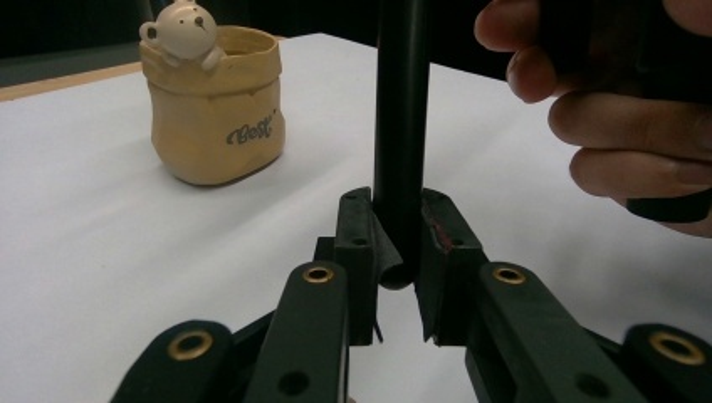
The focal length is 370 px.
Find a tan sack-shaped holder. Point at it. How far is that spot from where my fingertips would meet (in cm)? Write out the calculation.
Where the fingertips would meet: pixel (387, 226), depth ≈ 11.4 cm
Tan sack-shaped holder: pixel (219, 120), depth ≈ 20.2 cm
Forward = object depth - fingertip depth = 20.2 - 11.4 = 8.8 cm
Right of the fingertips ≈ -8.6 cm
Down from the fingertips ≈ -5.3 cm
Total distance = √(forward² + right² + down²) = √(8.8² + (-8.6)² + (-5.3)²) = 13.4 cm
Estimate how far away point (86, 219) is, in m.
0.197
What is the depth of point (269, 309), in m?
0.160
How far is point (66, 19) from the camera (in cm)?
131.1
